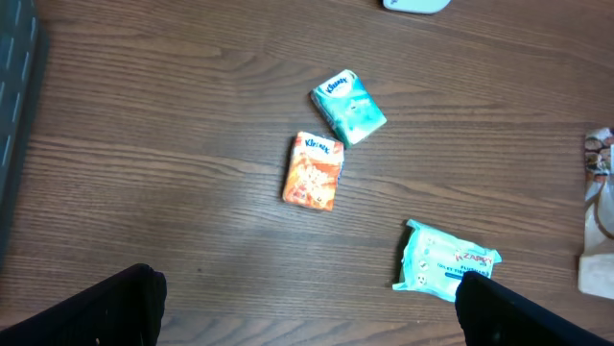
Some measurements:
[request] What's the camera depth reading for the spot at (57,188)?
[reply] approx. 291 mm
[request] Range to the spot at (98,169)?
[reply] approx. 300 mm
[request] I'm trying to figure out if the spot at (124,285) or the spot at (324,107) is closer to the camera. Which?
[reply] the spot at (124,285)
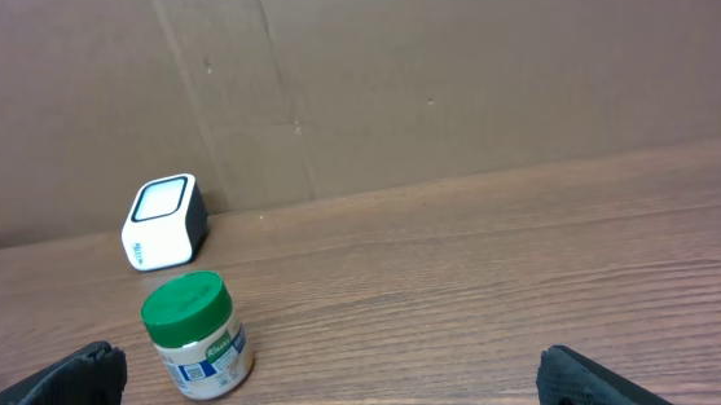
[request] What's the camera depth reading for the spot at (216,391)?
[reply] approx. 322 mm
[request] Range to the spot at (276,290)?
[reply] approx. 451 mm
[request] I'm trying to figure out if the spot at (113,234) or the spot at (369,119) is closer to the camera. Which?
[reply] the spot at (369,119)
